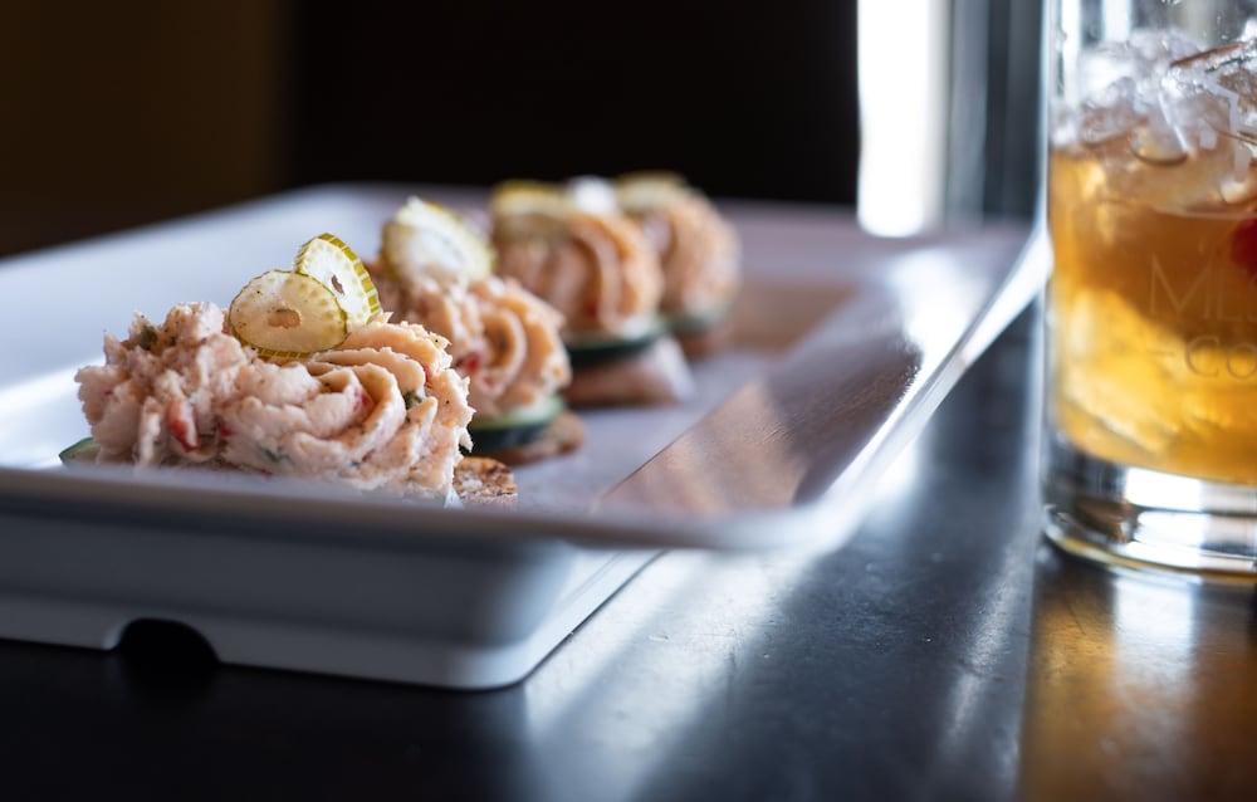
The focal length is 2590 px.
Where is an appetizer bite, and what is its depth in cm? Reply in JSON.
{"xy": [288, 389], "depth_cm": 39.0}
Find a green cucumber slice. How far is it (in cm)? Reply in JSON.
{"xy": [611, 346], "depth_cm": 58.6}
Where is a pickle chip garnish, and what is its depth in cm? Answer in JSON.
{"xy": [288, 316], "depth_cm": 40.4}
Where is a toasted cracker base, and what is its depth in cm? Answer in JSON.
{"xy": [634, 379], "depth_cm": 57.9}
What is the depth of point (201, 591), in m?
0.384
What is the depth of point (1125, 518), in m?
0.433
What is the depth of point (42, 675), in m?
0.385
